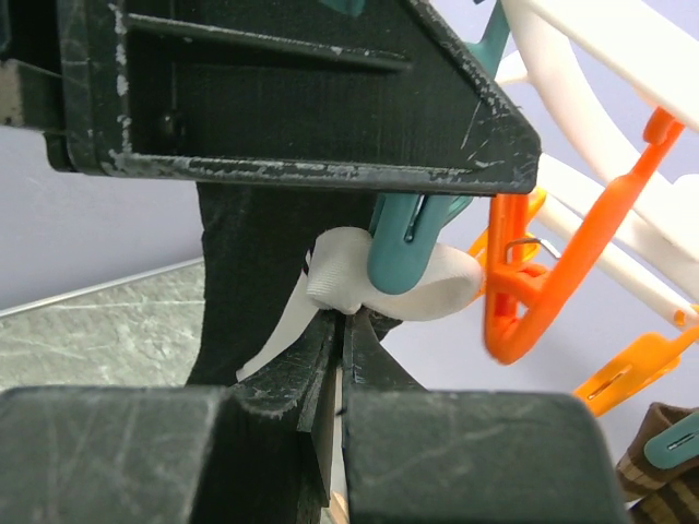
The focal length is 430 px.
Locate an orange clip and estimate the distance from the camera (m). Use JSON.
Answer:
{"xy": [546, 284], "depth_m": 0.104}

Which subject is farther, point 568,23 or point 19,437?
point 568,23

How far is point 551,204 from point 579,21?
0.324 feet

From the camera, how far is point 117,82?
69 millimetres

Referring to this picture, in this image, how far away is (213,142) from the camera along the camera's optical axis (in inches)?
3.26

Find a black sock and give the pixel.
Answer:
(246,274)

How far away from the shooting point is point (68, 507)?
2.9cm

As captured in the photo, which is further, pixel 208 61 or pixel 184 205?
pixel 184 205

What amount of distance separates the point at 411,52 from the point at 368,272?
0.057 metres

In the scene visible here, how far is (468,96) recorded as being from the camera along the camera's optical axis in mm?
86

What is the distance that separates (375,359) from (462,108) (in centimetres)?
5.6

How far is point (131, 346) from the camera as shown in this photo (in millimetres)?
586

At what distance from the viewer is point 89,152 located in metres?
0.071

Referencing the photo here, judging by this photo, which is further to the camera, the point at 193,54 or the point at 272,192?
the point at 272,192

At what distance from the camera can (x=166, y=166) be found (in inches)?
2.91

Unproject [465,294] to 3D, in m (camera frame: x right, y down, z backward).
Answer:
(0.032, 0.010, -0.128)

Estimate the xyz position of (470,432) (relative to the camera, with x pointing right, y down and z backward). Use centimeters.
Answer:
(0.8, 1.3, -3.2)

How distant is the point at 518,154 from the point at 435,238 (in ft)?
0.100

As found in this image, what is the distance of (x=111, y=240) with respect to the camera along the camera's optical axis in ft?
2.138
